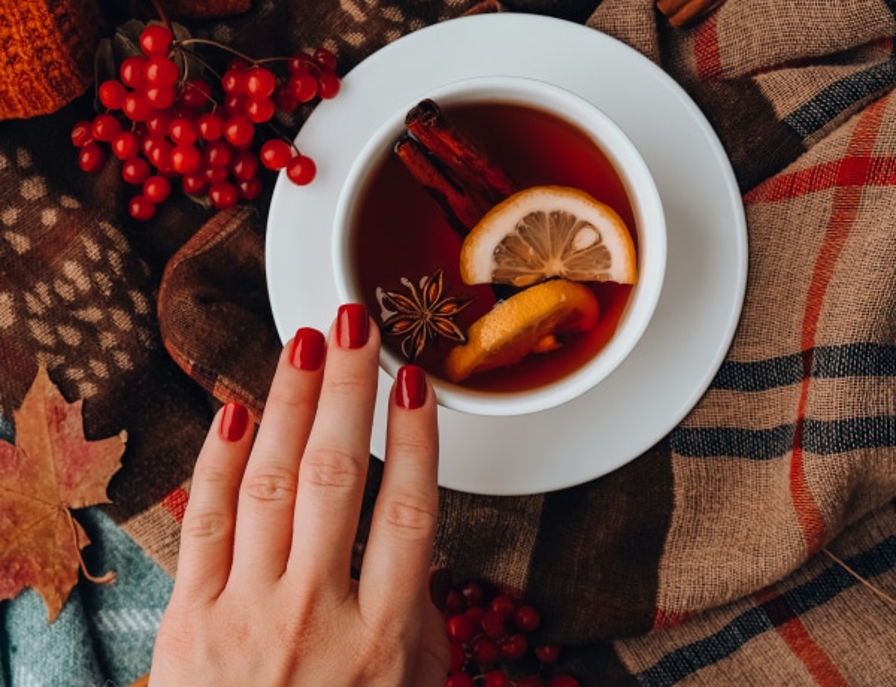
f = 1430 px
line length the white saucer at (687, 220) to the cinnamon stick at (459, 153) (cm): 7.4
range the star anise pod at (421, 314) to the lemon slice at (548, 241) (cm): 4.6
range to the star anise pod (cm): 44.3
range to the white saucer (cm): 43.8
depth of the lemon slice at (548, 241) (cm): 43.2
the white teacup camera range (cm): 42.6
